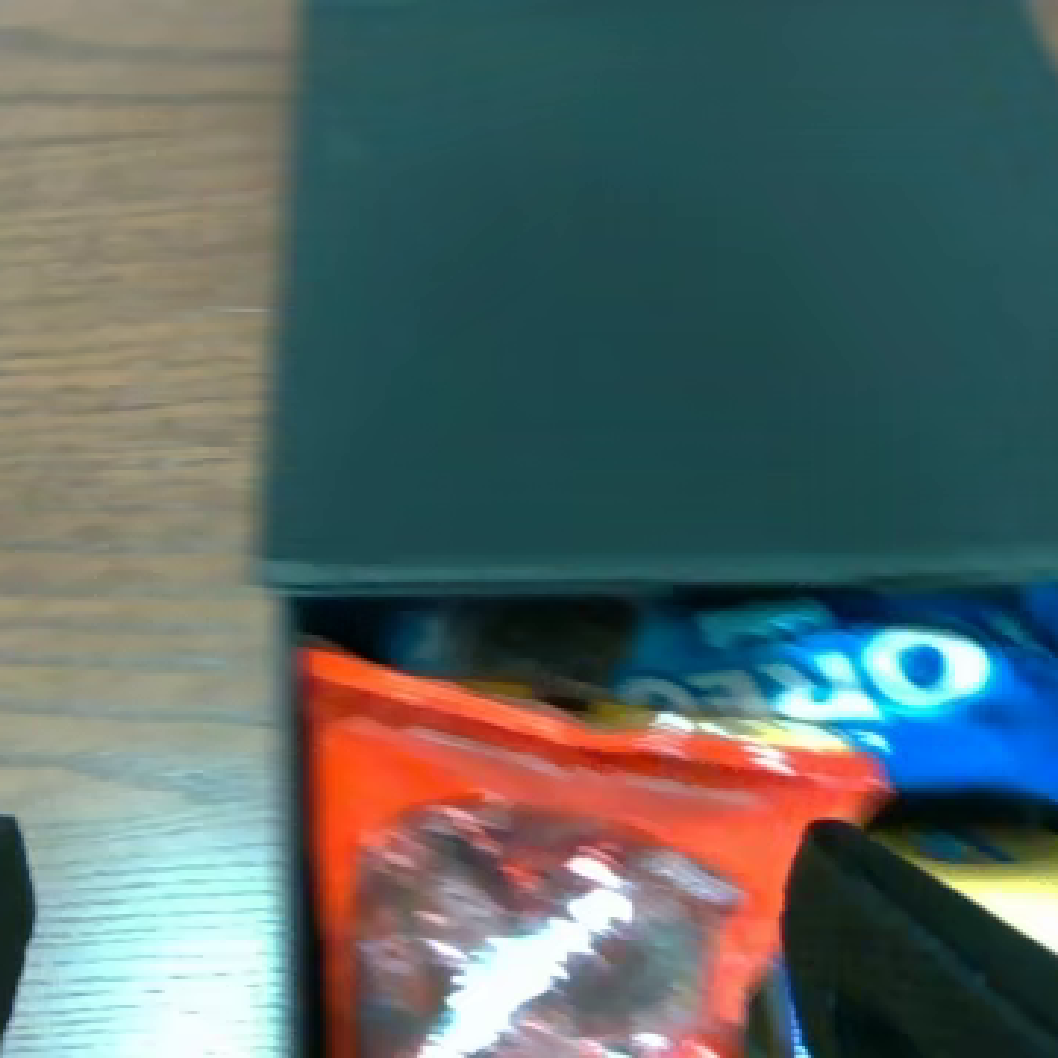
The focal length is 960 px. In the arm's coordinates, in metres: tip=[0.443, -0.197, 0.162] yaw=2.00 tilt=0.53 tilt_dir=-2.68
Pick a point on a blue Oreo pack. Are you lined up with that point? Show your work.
Blue Oreo pack: pixel (936, 674)
Going straight down, the gripper lands at: (400, 736)
Gap right in the image ≈ 0.124 m
Gap up in the image ≈ 0.011 m
Image right, in the arm's axes = (cos(yaw), sin(yaw)) = (cos(2.00), sin(2.00)) = (-0.416, 0.909)
Image up, in the arm's axes = (-sin(yaw), cos(yaw)) = (-0.909, -0.416)
Move = gap right × image right + gap up × image up = 0.124 × (-0.416, 0.909) + 0.011 × (-0.909, -0.416) = (-0.062, 0.108) m
Target = tip + move = (0.443, -0.197) + (-0.062, 0.108) = (0.381, -0.089) m
Length of the move = √((-0.062)² + 0.108²) = 0.125 m
Lined up (within 0.02 m)? 0.125 ≥ 0.02, so no
